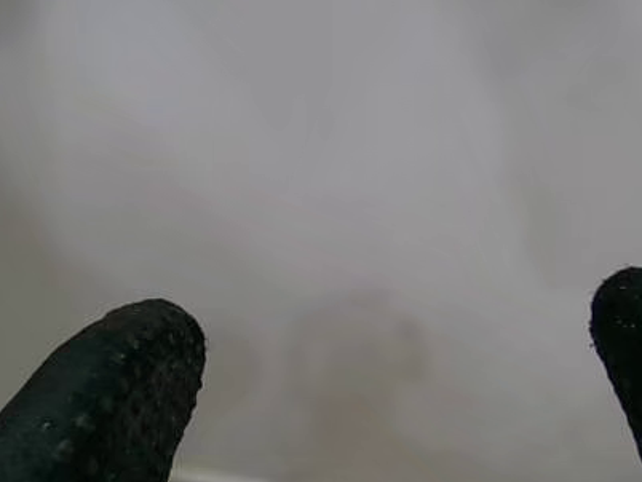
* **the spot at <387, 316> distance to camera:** 46.3 centimetres
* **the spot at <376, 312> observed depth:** 46.0 centimetres
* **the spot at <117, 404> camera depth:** 7.2 centimetres
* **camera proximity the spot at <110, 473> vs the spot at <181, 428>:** The spot at <110, 473>
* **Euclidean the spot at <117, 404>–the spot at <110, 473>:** 0.7 centimetres
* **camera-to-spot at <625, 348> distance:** 8.7 centimetres
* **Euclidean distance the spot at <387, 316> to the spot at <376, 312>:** 1.0 centimetres
